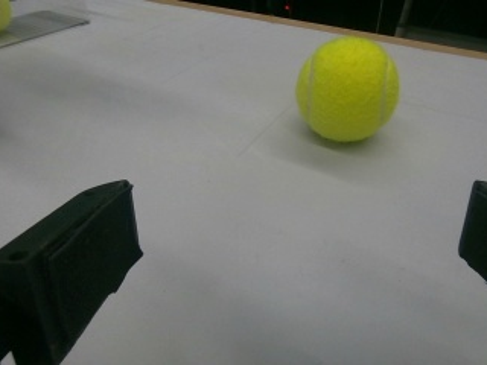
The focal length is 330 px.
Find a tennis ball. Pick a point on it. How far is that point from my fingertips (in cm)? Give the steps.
Where the fingertips would meet: at (296, 207), depth ≈ 11.2 cm
Tennis ball: at (347, 79), depth ≈ 18.6 cm
Ahead = object depth − fingertip depth = 18.6 − 11.2 = 7.4 cm
Right of the fingertips ≈ 3.5 cm
Down from the fingertips ≈ -6.7 cm
Distance = √(ahead² + right² + down²) = √(7.4² + 3.5² + (-6.7)²) = 10.6 cm
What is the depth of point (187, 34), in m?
0.401
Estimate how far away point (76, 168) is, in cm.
20.2
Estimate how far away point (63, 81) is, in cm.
29.3
